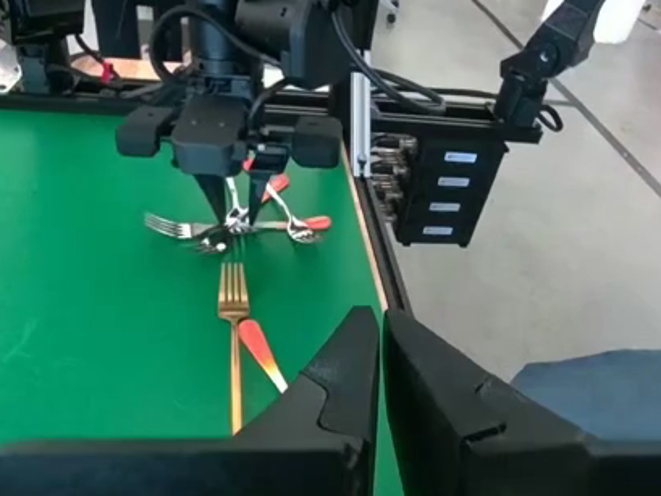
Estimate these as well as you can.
the spot at (50, 105) depth (from camera) - 603 millimetres
lens-to-spot at (173, 212) distance - 498 millimetres
the spot at (416, 286) vs the spot at (227, 416) nearer camera - the spot at (227, 416)
the spot at (618, 118) depth - 2865 millimetres
